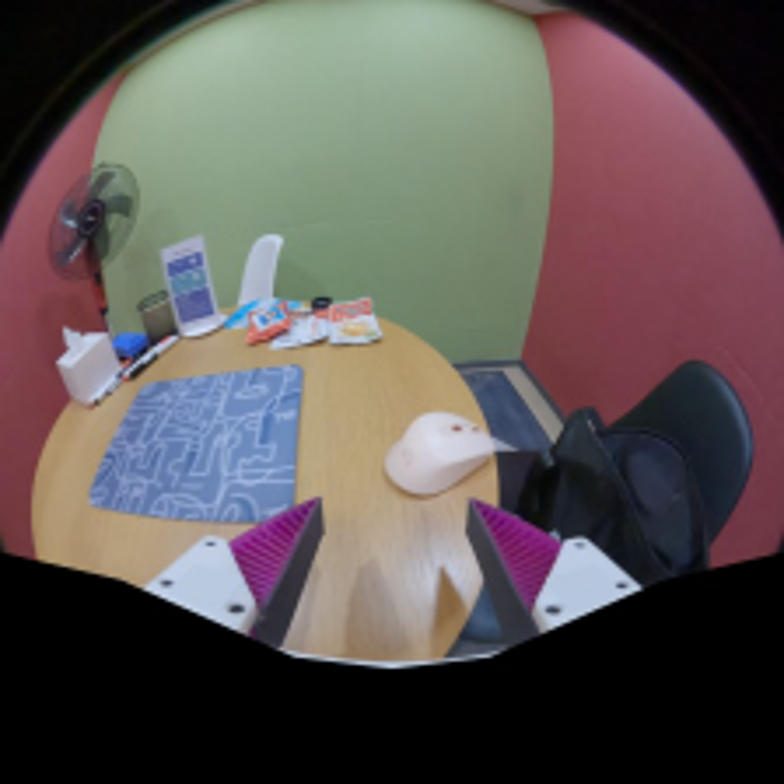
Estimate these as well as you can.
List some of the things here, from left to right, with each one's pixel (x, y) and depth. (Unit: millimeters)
- marker pen: [141, 365], 430 mm
- white sign stand: [190, 285], 473 mm
- blue patterned placemat: [204, 446], 303 mm
- blue object: [239, 320], 573 mm
- white chair: [260, 264], 916 mm
- snack packet: [274, 320], 506 mm
- snack packet: [306, 330], 515 mm
- snack packet: [348, 320], 547 mm
- white cap: [435, 453], 266 mm

